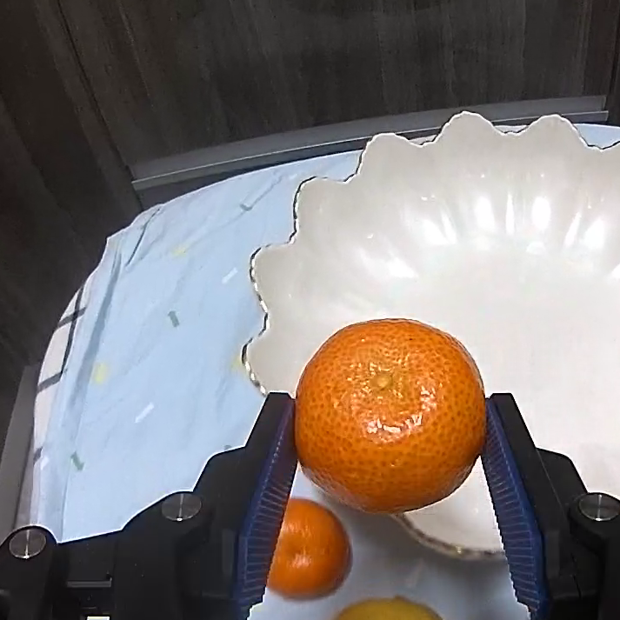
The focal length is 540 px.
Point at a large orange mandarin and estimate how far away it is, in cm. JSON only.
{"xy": [390, 414], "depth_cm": 10.3}
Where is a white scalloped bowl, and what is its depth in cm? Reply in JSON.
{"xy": [534, 236], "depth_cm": 35.2}
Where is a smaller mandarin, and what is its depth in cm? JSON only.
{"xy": [308, 550], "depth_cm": 20.5}
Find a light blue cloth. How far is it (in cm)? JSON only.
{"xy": [151, 341], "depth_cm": 32.5}
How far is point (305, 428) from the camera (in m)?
0.11
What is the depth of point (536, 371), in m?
0.29
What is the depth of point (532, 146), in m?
0.35
